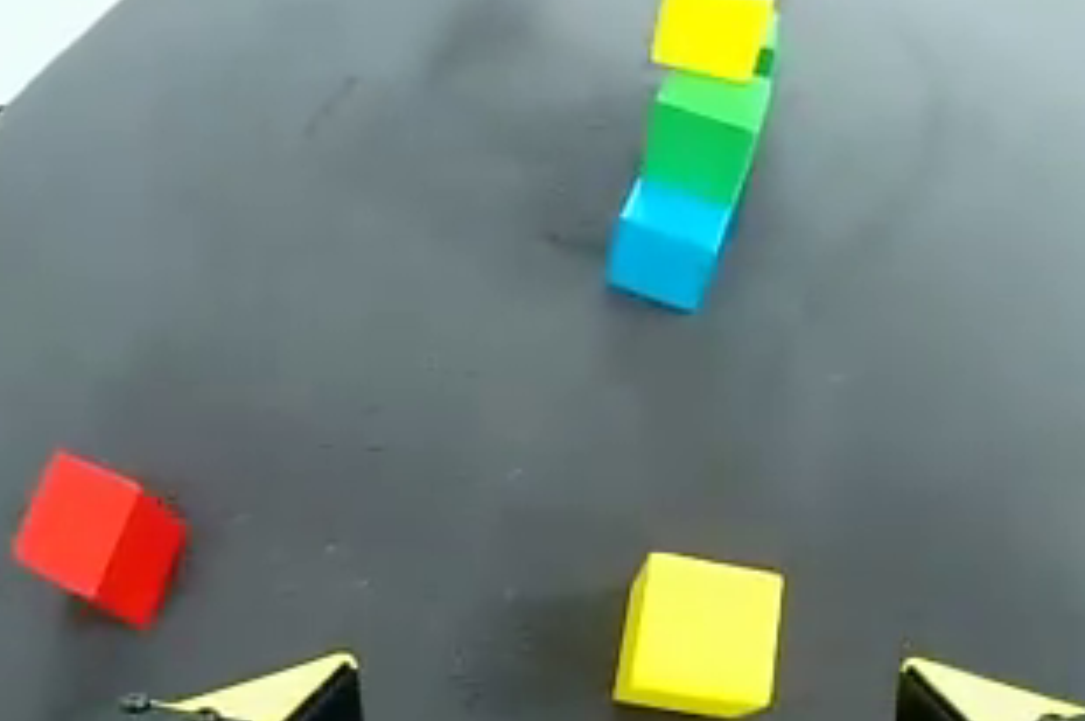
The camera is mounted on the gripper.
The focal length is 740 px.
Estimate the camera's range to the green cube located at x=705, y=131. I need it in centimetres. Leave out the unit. 19.6
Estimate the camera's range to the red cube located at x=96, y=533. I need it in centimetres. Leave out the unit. 13.8
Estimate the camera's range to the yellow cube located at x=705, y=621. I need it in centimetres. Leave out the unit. 15.1
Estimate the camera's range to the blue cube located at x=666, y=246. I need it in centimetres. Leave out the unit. 21.1
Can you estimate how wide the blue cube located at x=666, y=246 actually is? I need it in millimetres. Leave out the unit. 30
